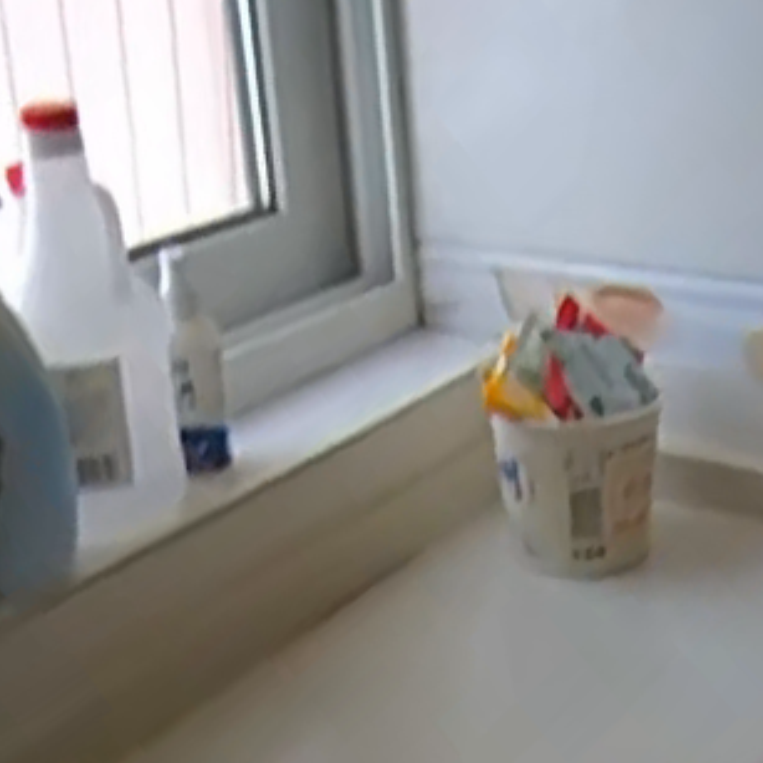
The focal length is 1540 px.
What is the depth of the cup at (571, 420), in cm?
97.9
